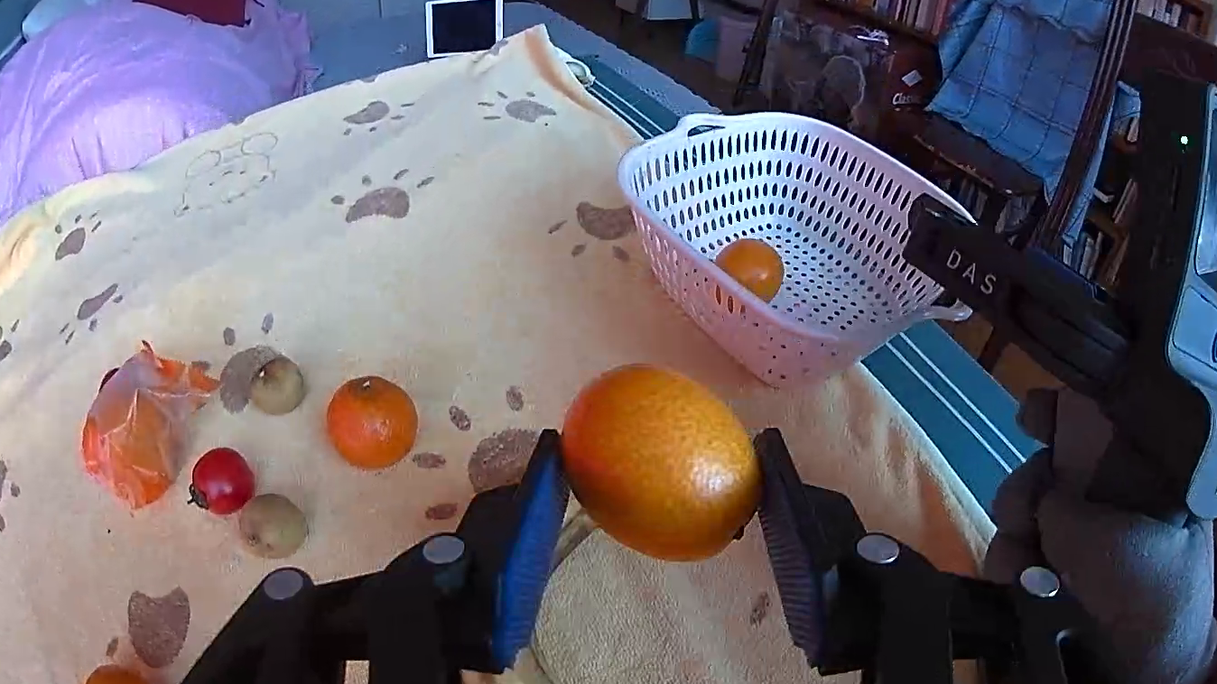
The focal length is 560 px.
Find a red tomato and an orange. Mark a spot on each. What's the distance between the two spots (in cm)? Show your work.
Red tomato: at (221, 485), depth ≈ 16.9 cm
Orange: at (663, 469), depth ≈ 9.7 cm
Difference in the image plane ≈ 19.0 cm
Depth difference = 16.9 − 9.7 = 7.2 cm
Straight-line distance = √(difference in the image plane² + depth difference²) = √(19.0² + 7.2²) = 20.3 cm
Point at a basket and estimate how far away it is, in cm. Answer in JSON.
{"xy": [798, 184], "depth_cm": 35.1}
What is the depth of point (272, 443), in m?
0.209
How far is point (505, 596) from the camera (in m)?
0.067
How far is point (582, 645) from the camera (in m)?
0.171
